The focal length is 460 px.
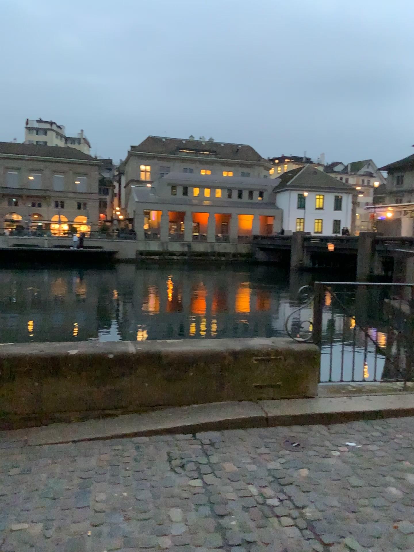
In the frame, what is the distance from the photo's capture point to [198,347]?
13.2ft

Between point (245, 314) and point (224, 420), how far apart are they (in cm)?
99

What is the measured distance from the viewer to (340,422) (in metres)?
3.73

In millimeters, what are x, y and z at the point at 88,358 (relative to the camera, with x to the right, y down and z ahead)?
(-959, 717, 3717)

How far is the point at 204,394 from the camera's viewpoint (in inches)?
154

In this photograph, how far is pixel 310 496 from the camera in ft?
8.48

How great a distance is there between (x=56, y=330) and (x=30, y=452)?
3.50 feet

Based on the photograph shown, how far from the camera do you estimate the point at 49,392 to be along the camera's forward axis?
365cm

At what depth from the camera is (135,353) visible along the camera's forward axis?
12.6 feet

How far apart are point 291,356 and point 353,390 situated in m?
0.69

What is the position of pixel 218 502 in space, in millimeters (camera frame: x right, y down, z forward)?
(64, 1279, 2510)

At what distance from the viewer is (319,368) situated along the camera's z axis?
4262 mm

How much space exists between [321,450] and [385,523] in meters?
0.87

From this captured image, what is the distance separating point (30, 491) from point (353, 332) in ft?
9.98

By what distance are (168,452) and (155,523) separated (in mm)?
846

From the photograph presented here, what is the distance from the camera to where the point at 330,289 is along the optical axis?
4.34 metres

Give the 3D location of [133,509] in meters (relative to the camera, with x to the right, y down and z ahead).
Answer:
(-0.39, 1.27, 2.43)

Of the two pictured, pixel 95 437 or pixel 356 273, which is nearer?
pixel 95 437

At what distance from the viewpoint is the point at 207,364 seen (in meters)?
3.94
